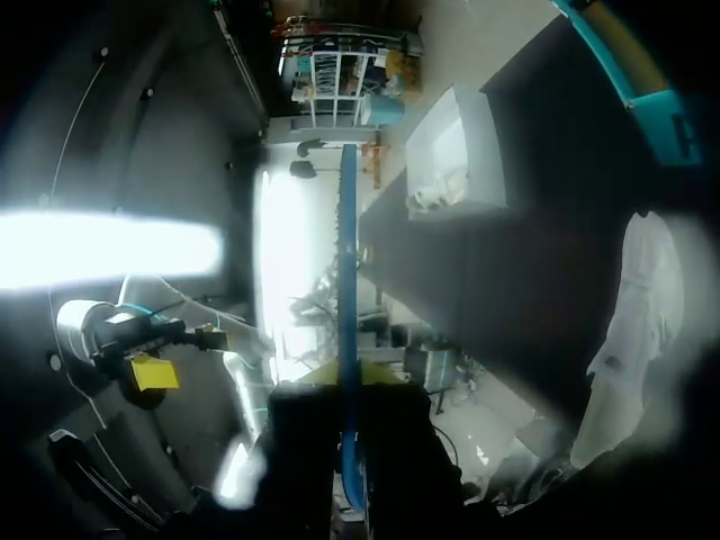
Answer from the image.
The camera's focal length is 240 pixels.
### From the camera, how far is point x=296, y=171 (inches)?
167.4 inches or so.

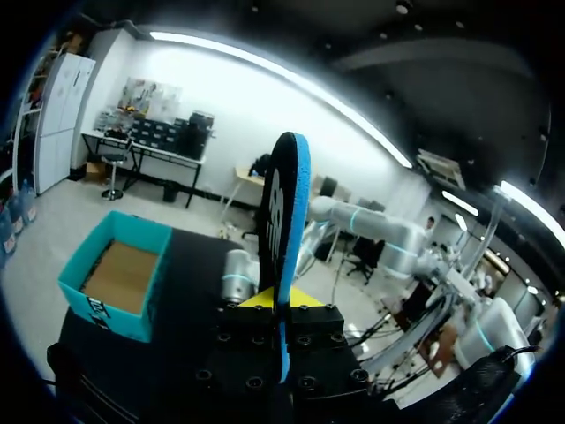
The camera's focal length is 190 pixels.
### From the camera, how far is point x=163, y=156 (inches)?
100.5 inches or so.

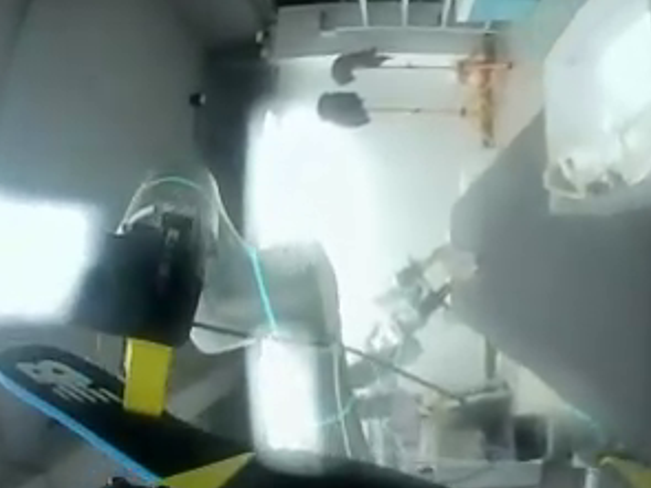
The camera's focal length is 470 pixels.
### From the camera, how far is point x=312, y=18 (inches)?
199.1 inches or so.

